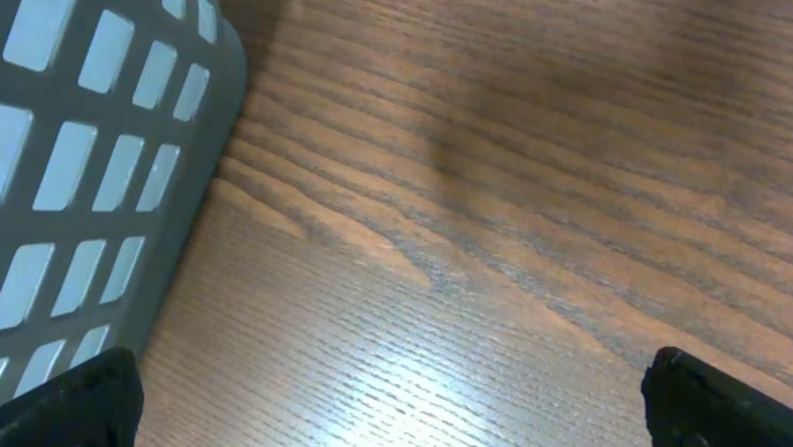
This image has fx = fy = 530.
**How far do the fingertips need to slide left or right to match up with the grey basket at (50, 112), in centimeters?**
left by 8.0 centimeters

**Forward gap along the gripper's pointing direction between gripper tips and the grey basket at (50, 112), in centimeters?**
5.1 centimeters

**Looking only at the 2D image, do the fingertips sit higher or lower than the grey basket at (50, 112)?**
lower

